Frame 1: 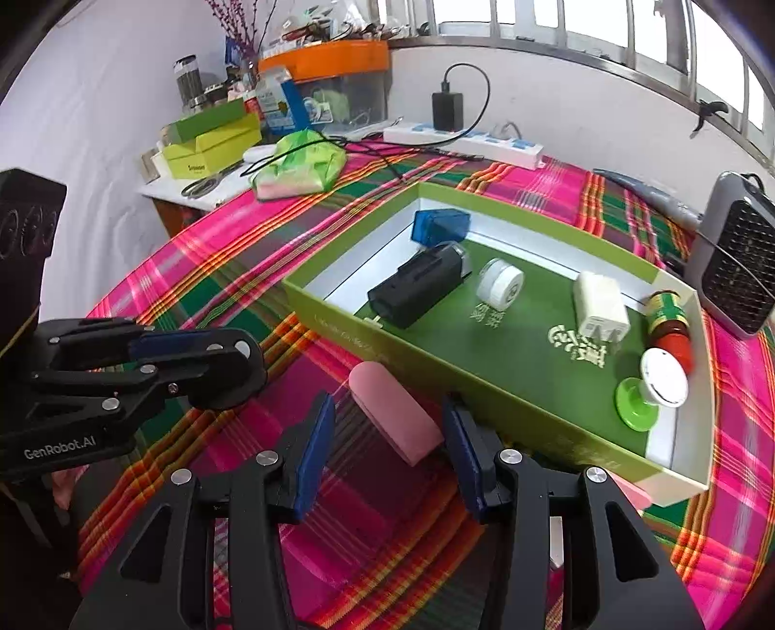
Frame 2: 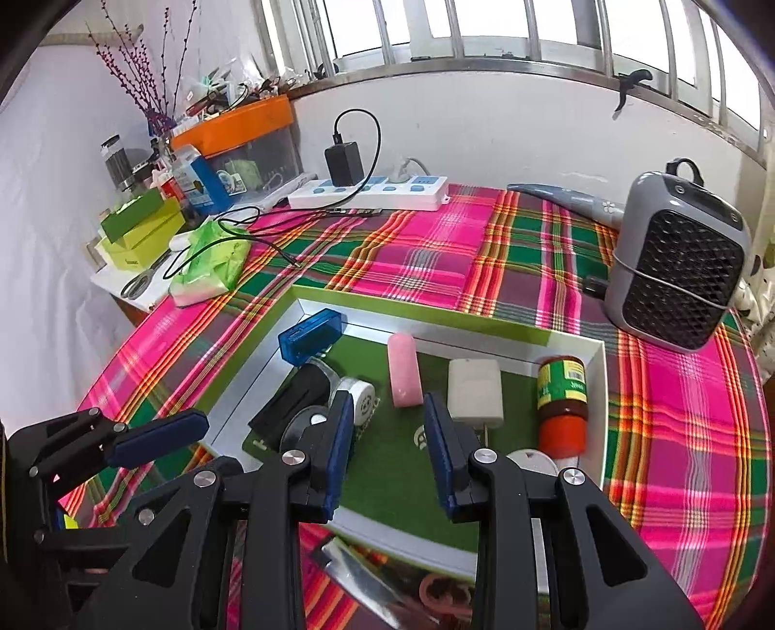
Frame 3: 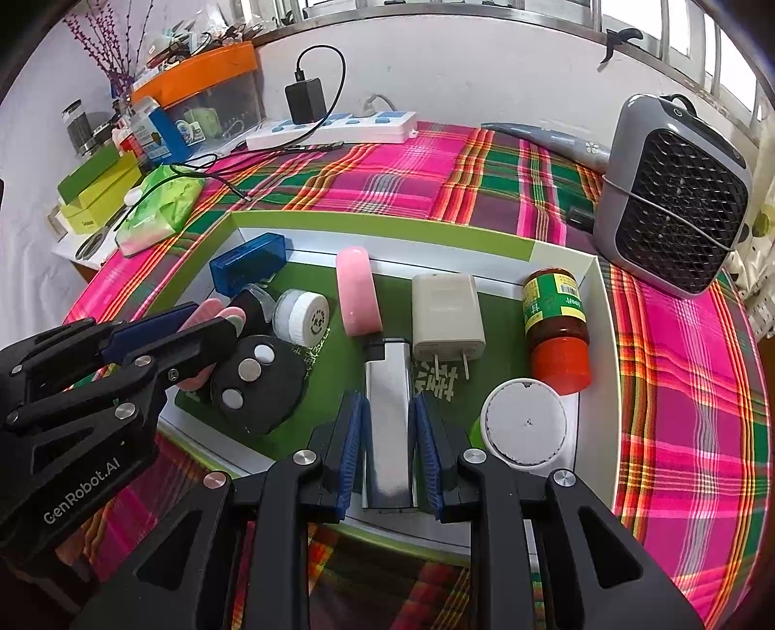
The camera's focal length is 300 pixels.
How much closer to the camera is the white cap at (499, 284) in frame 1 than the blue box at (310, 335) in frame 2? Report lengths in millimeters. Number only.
52
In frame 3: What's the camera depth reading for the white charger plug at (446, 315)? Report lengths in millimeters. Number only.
131
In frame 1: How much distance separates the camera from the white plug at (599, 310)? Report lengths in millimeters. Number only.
138
